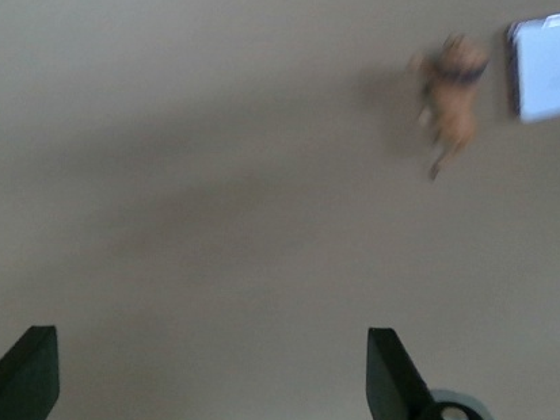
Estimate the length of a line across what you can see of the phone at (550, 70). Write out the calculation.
Physical span: about 8.7 cm
Edge pixels: (546, 18), (554, 115)
Span in pixels = sqrt((554 - 546)^2 + (115 - 18)^2) = 97 px
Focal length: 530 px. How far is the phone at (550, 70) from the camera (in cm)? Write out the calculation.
Distance = focal length * physical span / span in pixels = 530 * 8.7 / 97 = 47.5 cm
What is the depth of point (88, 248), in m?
0.435
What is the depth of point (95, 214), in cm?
43.0
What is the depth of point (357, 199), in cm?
47.1
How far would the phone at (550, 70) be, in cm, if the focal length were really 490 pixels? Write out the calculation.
Distance = focal length * physical span / span in pixels = 490 * 8.7 / 97 = 43.9 cm
